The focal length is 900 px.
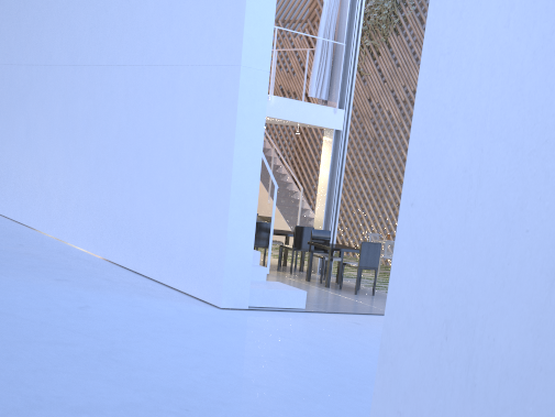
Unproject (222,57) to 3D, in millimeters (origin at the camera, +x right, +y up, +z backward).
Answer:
(-304, 824, -5963)

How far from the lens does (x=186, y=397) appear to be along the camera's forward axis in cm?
356

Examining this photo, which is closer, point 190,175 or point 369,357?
point 369,357

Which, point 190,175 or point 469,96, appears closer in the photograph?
point 469,96

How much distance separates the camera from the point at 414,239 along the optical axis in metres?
1.13

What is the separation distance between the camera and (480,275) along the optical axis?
102 cm

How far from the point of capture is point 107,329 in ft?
15.5

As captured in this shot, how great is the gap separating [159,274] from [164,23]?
158cm

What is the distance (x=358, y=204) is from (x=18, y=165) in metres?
3.60

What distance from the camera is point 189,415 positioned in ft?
10.9

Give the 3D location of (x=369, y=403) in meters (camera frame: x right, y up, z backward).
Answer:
(0.38, -0.80, -3.82)

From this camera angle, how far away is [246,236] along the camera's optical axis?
587cm

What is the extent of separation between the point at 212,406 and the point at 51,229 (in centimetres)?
545

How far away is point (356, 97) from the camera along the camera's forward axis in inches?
429

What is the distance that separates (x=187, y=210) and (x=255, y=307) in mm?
774

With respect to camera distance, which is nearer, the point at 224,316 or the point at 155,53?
the point at 224,316

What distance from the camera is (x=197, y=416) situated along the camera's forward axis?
3309 mm

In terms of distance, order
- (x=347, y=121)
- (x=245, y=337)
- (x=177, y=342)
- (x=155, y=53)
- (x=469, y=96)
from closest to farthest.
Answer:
1. (x=469, y=96)
2. (x=177, y=342)
3. (x=245, y=337)
4. (x=155, y=53)
5. (x=347, y=121)

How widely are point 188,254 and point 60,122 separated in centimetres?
264

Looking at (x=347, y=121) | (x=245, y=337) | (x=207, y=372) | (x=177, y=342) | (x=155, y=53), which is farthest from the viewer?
(x=347, y=121)

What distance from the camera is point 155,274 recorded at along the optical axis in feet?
21.9

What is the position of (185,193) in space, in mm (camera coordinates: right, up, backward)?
(-592, 70, -6327)

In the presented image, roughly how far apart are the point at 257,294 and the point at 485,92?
503 centimetres
